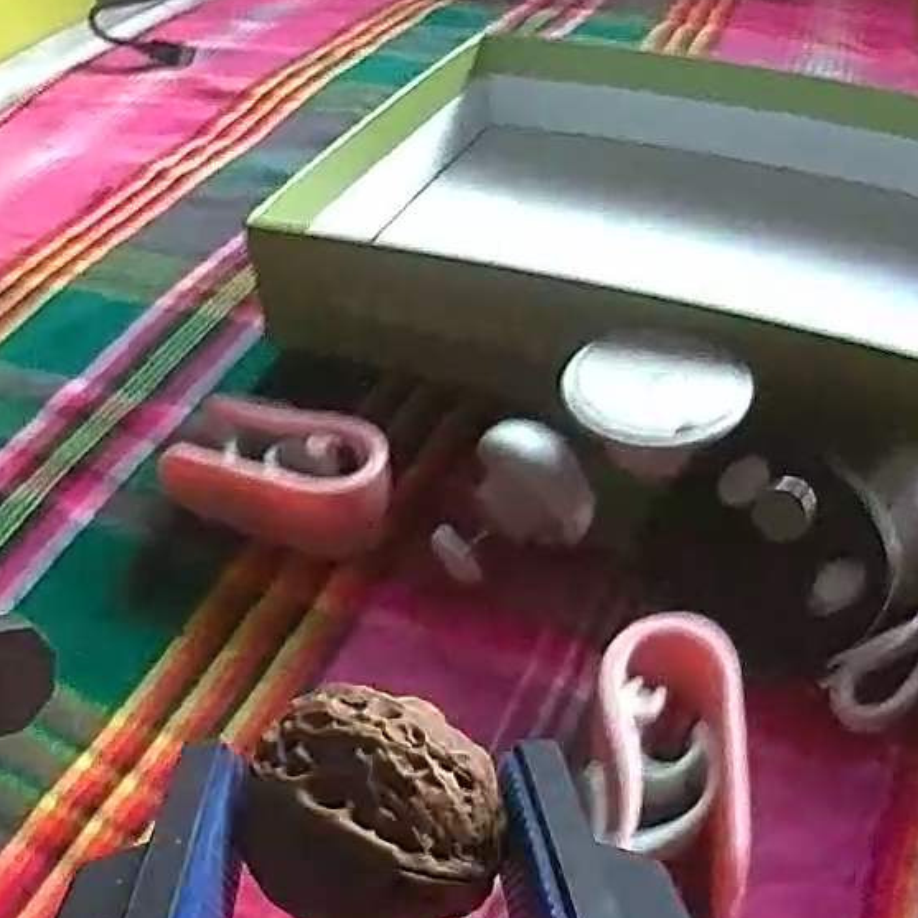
Measured across, the round white lid near (635,388) comes to 3 centimetres.
Along the camera's viewing axis, the round white lid near (635,388) is 18 centimetres out.
